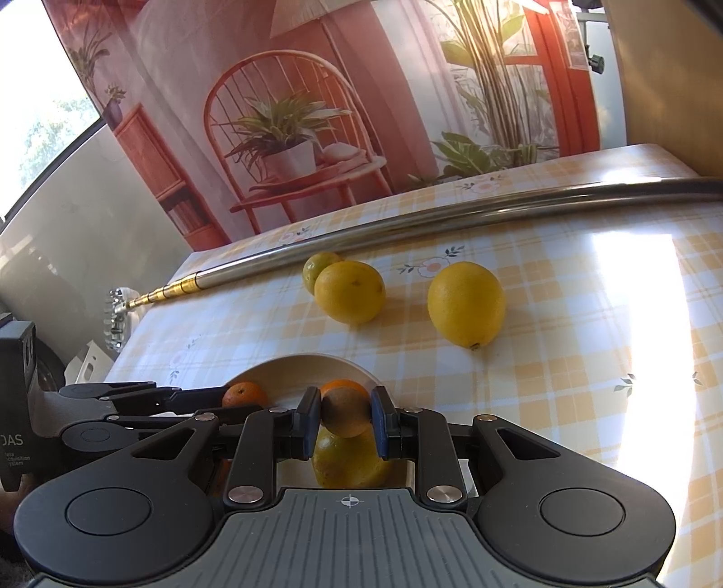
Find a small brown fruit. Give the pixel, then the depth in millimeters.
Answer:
(345, 412), 124 millimeters

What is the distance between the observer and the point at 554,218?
0.28 meters

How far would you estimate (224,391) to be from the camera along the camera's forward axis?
0.26 metres

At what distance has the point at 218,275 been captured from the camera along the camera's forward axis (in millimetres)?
463

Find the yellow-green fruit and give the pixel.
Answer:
[347, 462]

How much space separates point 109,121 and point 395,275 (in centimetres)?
104.8

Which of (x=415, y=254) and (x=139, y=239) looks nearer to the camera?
(x=415, y=254)

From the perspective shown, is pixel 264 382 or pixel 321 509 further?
pixel 264 382

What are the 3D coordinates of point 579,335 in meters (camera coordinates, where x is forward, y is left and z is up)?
(0.195, -0.163, -0.014)

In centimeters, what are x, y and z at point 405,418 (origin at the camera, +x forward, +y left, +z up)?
(9.6, -1.7, -3.0)

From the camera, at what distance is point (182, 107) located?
2.225ft

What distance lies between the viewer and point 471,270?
213 millimetres

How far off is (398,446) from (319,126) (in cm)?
74.9

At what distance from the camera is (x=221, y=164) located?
2.636 feet

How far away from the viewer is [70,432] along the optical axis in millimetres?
134

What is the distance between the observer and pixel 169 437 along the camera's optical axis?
0.07 metres

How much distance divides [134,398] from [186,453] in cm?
18.6

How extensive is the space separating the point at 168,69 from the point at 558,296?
94.1 centimetres

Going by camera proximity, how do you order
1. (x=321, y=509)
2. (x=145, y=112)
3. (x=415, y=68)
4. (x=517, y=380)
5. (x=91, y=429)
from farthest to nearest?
1. (x=145, y=112)
2. (x=415, y=68)
3. (x=517, y=380)
4. (x=91, y=429)
5. (x=321, y=509)
